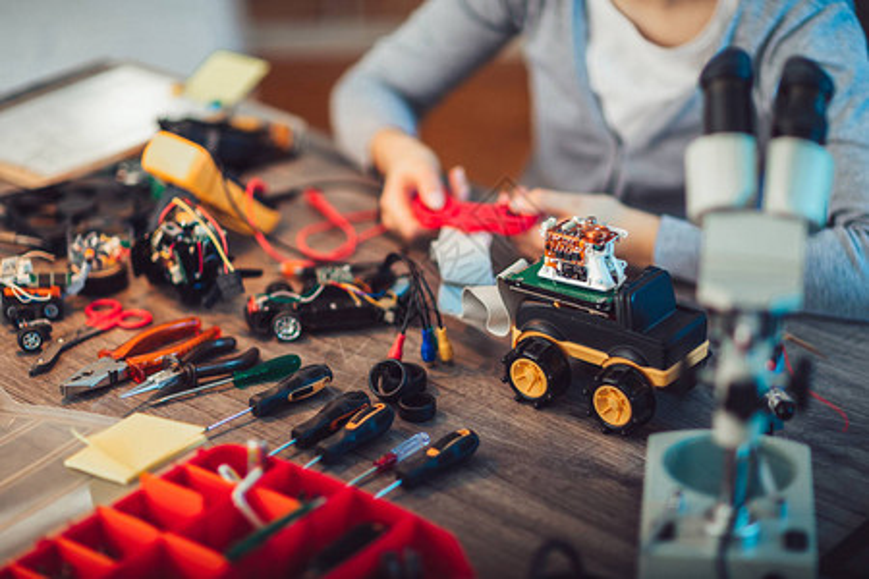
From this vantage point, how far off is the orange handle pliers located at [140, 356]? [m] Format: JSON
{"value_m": 1.196}
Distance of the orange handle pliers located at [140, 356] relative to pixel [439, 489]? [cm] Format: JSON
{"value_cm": 31.0}
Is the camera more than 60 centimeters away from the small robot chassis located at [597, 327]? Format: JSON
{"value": true}
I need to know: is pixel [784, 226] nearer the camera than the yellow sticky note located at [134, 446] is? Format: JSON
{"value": true}
